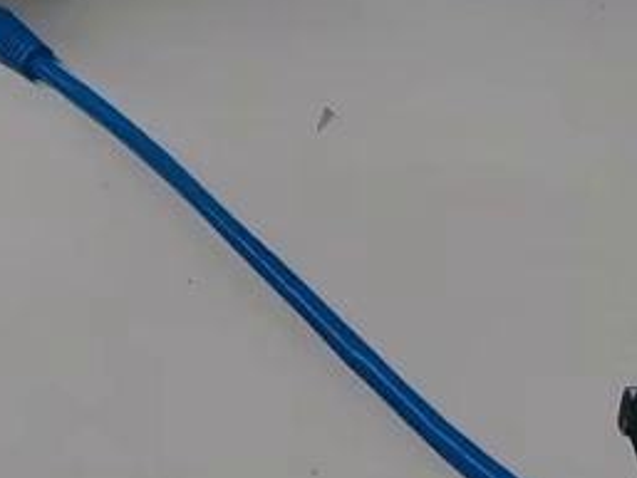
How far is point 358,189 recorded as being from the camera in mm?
205

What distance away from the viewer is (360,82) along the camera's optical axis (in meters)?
0.224

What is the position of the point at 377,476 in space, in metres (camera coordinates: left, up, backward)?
(-0.010, -0.040, -0.165)

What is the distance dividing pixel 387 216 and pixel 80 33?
0.102 m

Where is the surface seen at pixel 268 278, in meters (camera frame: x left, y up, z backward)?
(0.010, -0.008, -0.193)

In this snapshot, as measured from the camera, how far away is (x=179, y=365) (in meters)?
0.186

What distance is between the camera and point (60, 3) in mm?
258

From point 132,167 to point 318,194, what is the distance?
0.145 feet

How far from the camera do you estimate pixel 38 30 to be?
253mm

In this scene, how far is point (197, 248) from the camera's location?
0.202m

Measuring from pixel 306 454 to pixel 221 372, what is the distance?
2.4 centimetres

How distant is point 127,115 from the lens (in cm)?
23.0

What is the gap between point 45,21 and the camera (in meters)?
0.254

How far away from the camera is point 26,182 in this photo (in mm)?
222

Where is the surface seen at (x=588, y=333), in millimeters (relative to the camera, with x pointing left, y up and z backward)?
(-46, -17, -175)
